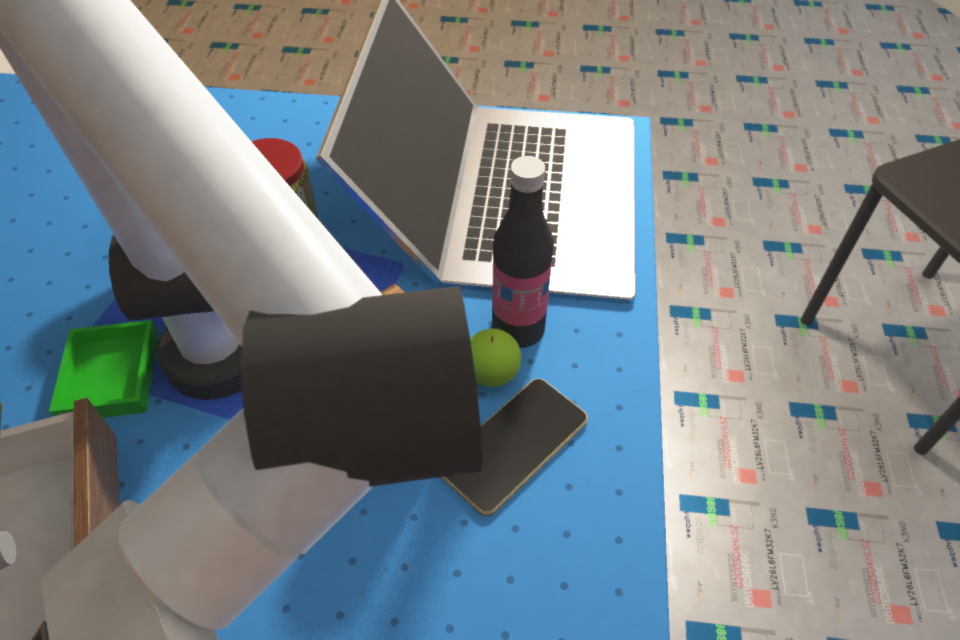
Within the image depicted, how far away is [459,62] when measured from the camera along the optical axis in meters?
2.51

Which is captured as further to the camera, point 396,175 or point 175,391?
point 396,175

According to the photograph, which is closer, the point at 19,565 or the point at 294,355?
the point at 294,355

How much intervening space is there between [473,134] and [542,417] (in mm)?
459

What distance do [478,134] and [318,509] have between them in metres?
0.81

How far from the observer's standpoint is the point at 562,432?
0.75 metres

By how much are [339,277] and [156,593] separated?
5.85 inches

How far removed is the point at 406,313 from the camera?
1.046ft

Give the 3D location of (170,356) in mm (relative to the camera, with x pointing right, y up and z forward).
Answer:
(-321, -38, 781)

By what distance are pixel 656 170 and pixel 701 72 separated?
0.53m

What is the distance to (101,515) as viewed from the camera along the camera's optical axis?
2.105 ft

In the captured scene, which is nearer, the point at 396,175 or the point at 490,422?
the point at 490,422

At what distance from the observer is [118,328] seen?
82.3cm

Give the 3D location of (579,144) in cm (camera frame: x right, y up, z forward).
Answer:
(13.6, 24.0, 103.0)

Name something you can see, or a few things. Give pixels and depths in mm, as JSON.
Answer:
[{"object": "bottle", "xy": [523, 257], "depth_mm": 719}, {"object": "laptop", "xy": [462, 169], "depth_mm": 993}]

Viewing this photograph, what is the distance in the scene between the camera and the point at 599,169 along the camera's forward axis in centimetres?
99.8

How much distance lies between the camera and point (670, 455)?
1596 millimetres

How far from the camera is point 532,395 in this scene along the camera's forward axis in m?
0.78
